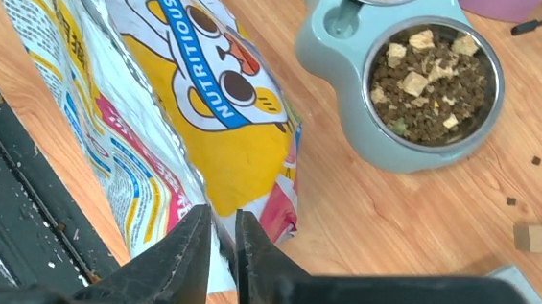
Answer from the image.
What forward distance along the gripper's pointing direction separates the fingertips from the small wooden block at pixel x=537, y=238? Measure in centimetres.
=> Estimated 11.7 centimetres.
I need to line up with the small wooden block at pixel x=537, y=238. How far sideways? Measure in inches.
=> From here, 11.5 inches to the right.
